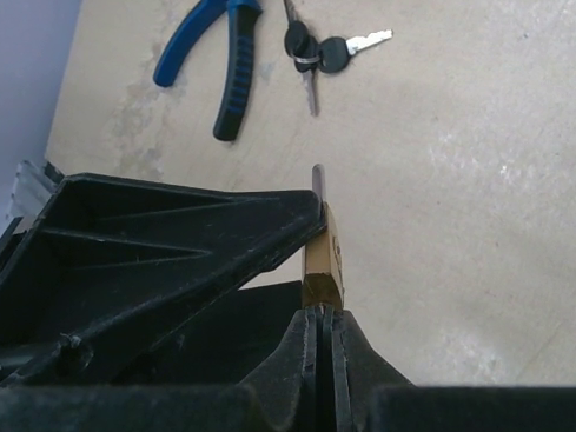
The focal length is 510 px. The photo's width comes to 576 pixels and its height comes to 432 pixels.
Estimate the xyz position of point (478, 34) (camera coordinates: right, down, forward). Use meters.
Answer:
(0.103, -0.098, 0.268)

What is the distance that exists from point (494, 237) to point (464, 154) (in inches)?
1.87

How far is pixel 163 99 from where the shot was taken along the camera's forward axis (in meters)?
0.474

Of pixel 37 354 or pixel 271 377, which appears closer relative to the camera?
pixel 271 377

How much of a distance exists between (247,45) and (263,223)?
26.7 centimetres

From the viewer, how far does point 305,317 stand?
5.00 inches

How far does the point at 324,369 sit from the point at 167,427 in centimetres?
6.4

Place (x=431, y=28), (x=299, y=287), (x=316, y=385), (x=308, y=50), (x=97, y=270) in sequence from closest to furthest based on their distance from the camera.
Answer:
(x=316, y=385), (x=97, y=270), (x=299, y=287), (x=431, y=28), (x=308, y=50)

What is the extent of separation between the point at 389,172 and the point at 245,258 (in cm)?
17.7

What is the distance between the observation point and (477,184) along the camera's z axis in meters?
0.263

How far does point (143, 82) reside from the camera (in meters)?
0.499

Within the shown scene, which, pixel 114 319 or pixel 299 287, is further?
pixel 299 287

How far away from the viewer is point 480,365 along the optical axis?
25.6 cm

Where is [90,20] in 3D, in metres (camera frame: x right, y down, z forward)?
(-0.217, -0.216, 0.584)

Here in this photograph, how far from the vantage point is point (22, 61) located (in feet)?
2.015

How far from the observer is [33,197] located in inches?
25.49

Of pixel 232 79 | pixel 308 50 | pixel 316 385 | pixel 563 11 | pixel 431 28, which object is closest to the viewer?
pixel 316 385

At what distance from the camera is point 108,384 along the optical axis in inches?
5.14

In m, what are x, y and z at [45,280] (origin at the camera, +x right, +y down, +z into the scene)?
(-0.066, 0.018, 0.146)

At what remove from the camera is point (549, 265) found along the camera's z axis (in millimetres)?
235

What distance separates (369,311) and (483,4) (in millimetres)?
185

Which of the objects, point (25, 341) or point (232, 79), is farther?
point (232, 79)

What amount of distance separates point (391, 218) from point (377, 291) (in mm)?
44
